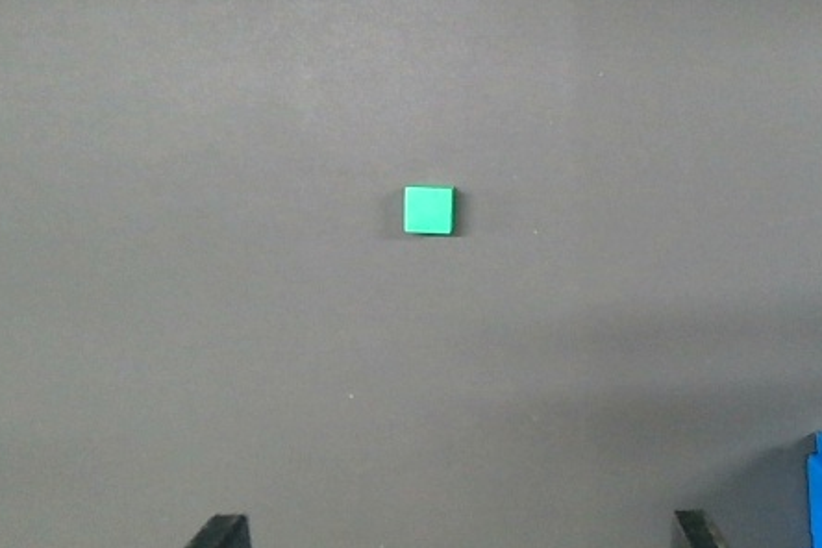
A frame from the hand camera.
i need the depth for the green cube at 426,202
about 0.561m
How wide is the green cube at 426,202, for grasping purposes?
about 0.038m
